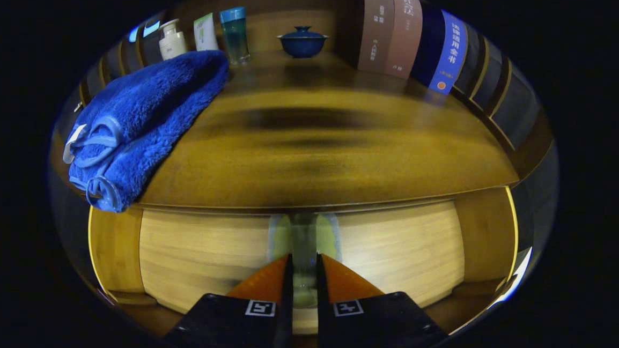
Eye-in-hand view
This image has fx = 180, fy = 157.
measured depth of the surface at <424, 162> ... 9.4 centimetres
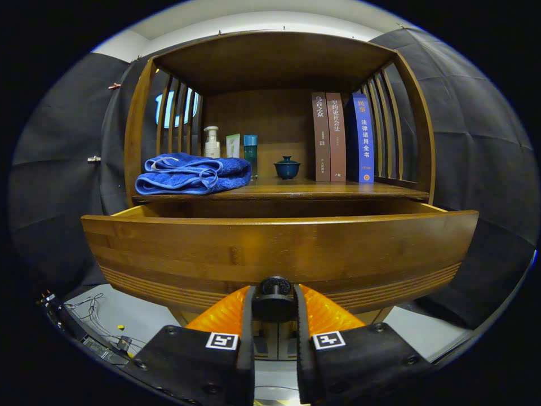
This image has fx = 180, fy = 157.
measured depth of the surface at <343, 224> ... 13.4 centimetres
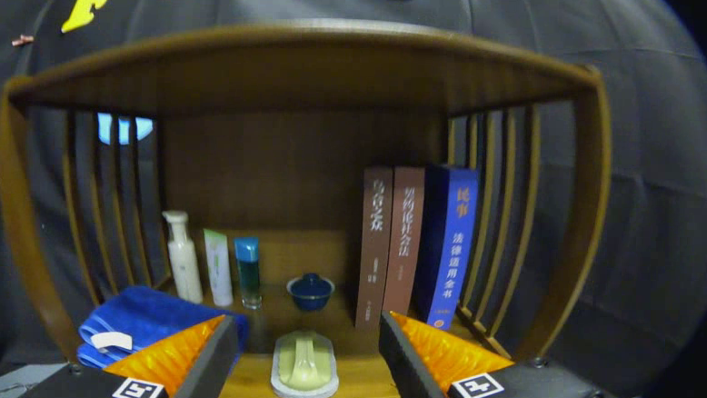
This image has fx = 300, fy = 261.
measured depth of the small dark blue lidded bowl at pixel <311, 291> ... 42.8 centimetres
